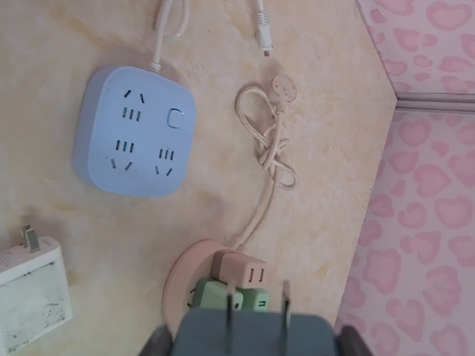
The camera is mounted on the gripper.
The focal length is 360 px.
> Judging by the image, how wide do you think the pale blue rounded-square power strip is? Report lengths in centimetres.
Probably around 9.9 cm.
> Guess how far the pale blue rounded-square power strip is from the lens. Report lengths in centimetres.
Approximately 29.5 cm.
